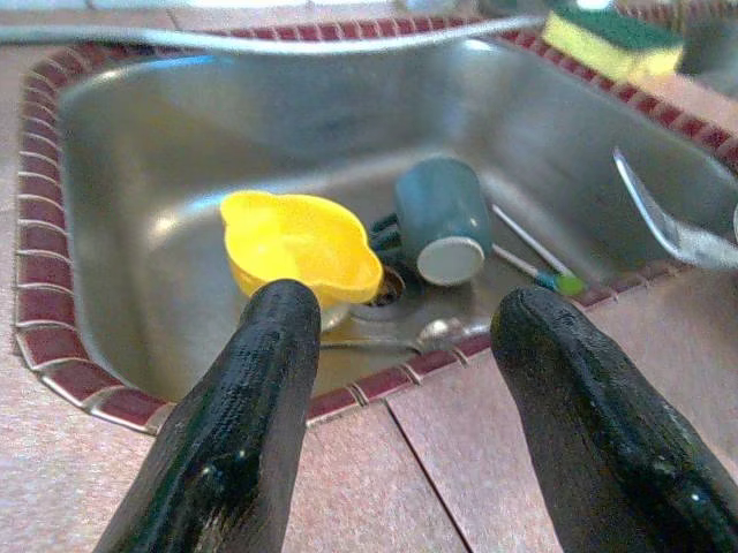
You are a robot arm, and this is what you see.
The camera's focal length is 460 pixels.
Q1. Does nudging the mug on its right side, as the camera sees it, move it farther or closer, relative to the sponge? Return JSON.
A1. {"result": "farther"}

Q2. Would the sponge be on the left or right hand side of a person facing the camera head-on? Return JSON.
A2. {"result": "left"}

